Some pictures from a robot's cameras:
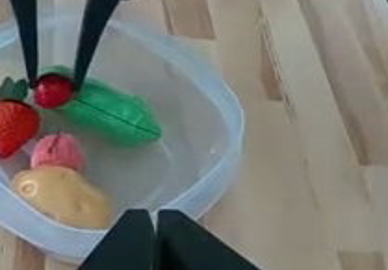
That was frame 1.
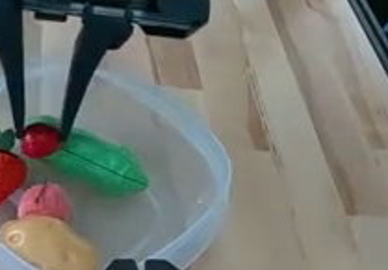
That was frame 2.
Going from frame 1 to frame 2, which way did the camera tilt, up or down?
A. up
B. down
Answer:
A.
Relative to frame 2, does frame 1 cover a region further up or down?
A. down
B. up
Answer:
A.
